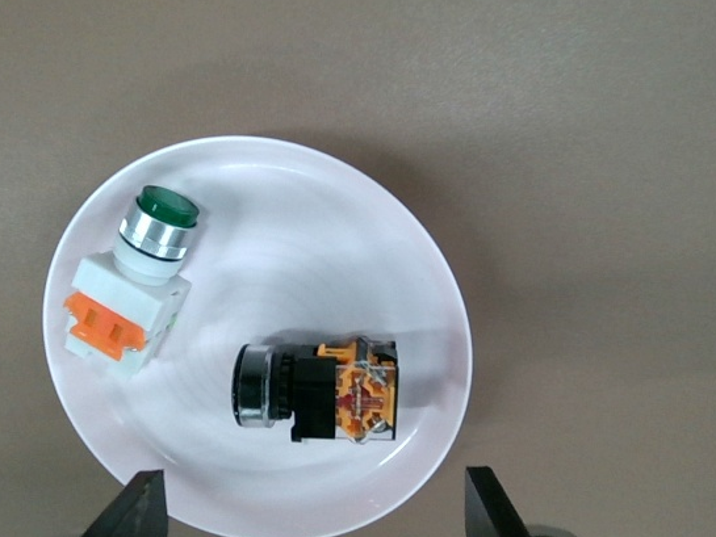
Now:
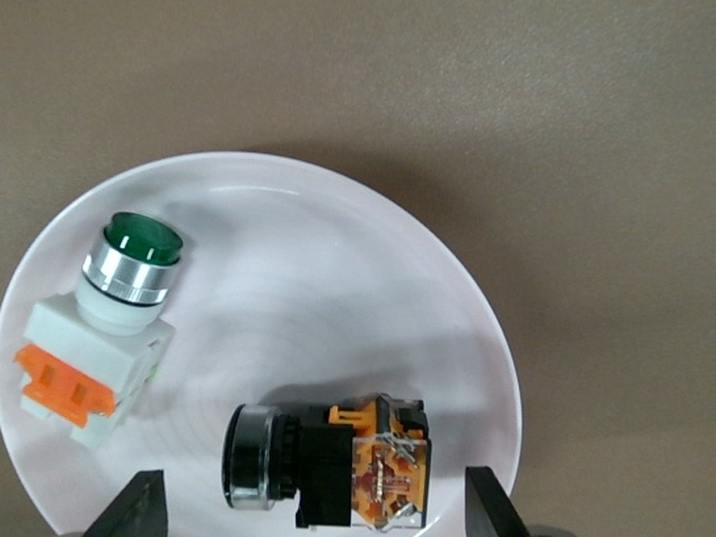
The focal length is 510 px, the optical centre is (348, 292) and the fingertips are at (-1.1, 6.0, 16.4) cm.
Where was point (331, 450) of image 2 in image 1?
[319, 376]
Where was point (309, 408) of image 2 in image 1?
[301, 347]
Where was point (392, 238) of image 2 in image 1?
[370, 208]
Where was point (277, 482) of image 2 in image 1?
[276, 404]
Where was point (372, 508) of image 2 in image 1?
[352, 424]
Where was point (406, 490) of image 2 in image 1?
[379, 408]
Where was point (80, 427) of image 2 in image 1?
[116, 360]
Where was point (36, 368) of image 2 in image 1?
[81, 312]
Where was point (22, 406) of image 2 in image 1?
[67, 346]
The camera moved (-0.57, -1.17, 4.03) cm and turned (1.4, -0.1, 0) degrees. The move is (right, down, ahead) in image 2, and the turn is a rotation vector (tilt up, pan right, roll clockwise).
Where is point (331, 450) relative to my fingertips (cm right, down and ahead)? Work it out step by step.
Match in image 1: (319, 376)
Lens distortion: small
Without the rotation = (319, 376) rotated by (-1.4, 0.1, 0) degrees = (320, 389)
Parallax in y = 389 - 450 = -61 px
Pixels from centre = 389 - 292 = 97 px
Depth = (focal length * move down - pixels from centre * move ahead) / parallax = (510 * (-1.17) - 97 * 4.03) / (-61) = (-596.7 - 390.91) / (-61) = -987.61 / (-61) = 16.2 cm
Right of the camera = (x - centre x) * depth / focal length = (331 - 348) * 16.2 / 510 = -0.5 cm
Down from the camera = (y - centre y) * depth / focal length = (450 - 292) * 16.2 / 510 = 5.0 cm
From the fingertips = (right, down, depth) - fingertips = (-0.5, 5.0, 16.2) - (-1.1, 6.0, 16.4) = (0.6, -1.0, -0.2) cm
Between the fingers? yes
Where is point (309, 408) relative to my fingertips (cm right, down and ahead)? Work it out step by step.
Match in image 1: (301, 347)
Lens distortion: small
Without the rotation = (301, 347) rotated by (-1.4, 0.1, 0) degrees = (302, 360)
Parallax in y = 360 - 408 = -48 px
Pixels from centre = 360 - 292 = 68 px
Depth = (focal length * move down - pixels from centre * move ahead) / parallax = (510 * (-1.17) - 68 * 4.03) / (-48) = (-596.7 - 274.04) / (-48) = -870.74 / (-48) = 18.1 cm
Right of the camera = (x - centre x) * depth / focal length = (309 - 348) * 18.1 / 510 = -1.4 cm
Down from the camera = (y - centre y) * depth / focal length = (408 - 292) * 18.1 / 510 = 4.1 cm
From the fingertips = (right, down, depth) - fingertips = (-1.4, 4.1, 18.1) - (-1.1, 6.0, 16.4) = (-0.3, -1.9, 1.7) cm
Between the fingers? no
